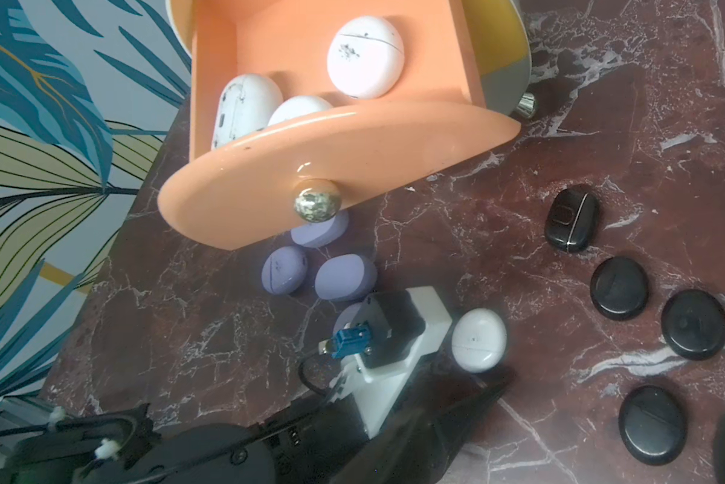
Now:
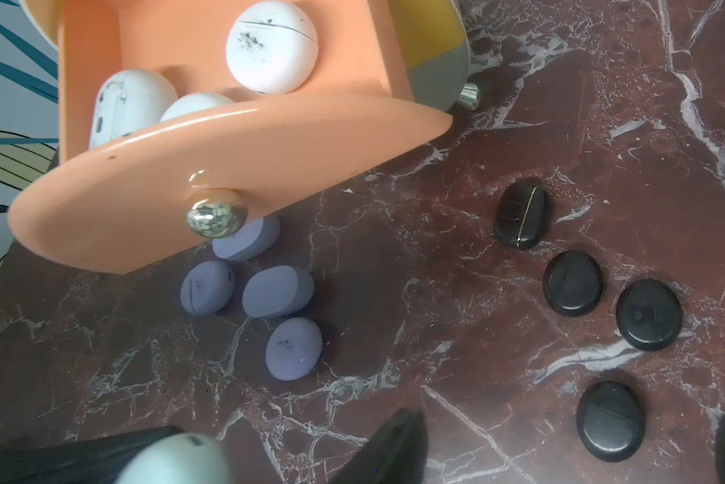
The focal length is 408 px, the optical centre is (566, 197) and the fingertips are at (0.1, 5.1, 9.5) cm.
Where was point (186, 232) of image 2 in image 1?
[292, 216]
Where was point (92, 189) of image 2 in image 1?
[228, 174]
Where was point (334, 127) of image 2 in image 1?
[422, 130]
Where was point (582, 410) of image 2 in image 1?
[624, 412]
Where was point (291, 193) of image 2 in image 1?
[376, 187]
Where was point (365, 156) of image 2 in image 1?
[443, 156]
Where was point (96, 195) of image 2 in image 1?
[230, 180]
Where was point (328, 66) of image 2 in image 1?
[413, 75]
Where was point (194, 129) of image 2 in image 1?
[312, 127]
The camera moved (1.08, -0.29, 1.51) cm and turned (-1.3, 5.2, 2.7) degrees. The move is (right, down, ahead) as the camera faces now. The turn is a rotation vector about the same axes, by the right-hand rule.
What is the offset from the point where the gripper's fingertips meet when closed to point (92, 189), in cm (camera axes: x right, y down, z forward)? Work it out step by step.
Match in image 1: (228, 174)
Lens distortion: small
Without the rotation = (228, 174) rotated by (1.3, -5.2, -2.7) degrees = (159, 181)
Parallax in x = 159 - 92 = 67 px
Pixels from centre = 159 - 566 = -407 px
Depth = (focal length * move right - pixels from centre * move ahead) / parallax = (408 * 1.08 - (-407) * 1.51) / 67 = (440.64 - (-614.57)) / 67 = 1055.21 / 67 = 15.7 cm
Right of the camera = (x - centre x) * depth / focal length = (92 - 566) * 15.7 / 408 = -18.2 cm
Down from the camera = (y - centre y) * depth / focal length = (189 - 197) * 15.7 / 408 = -0.3 cm
Offset = (right, down, depth) - fingertips = (-18.2, -0.3, 15.7) - (0.1, 5.1, 9.5) = (-18.3, -5.4, 6.2) cm
Between the fingers? no
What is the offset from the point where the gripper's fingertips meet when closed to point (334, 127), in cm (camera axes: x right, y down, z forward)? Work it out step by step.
Match in image 1: (422, 130)
Lens distortion: small
Without the rotation = (422, 130) rotated by (1.3, -5.2, -2.7) degrees = (375, 126)
Parallax in x = 375 - 334 = 41 px
Pixels from centre = 375 - 566 = -191 px
Depth = (focal length * move right - pixels from centre * move ahead) / parallax = (408 * 1.08 - (-191) * 1.51) / 41 = (440.64 - (-288.41)) / 41 = 729.05 / 41 = 17.8 cm
Right of the camera: about -10.1 cm
Down from the camera: about -2.8 cm
Offset = (right, down, depth) - fingertips = (-10.1, -2.8, 17.8) - (0.1, 5.1, 9.5) = (-10.2, -7.9, 8.3) cm
Between the fingers? no
